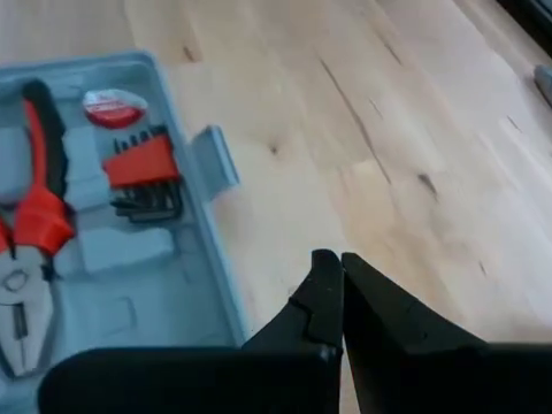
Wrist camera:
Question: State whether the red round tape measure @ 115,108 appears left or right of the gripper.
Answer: Pretty sure it's left.

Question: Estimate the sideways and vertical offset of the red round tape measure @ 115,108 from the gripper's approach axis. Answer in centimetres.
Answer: Shift 12.6 centimetres left and 3.3 centimetres up.

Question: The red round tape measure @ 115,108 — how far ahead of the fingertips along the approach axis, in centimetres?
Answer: 13.3 centimetres ahead.

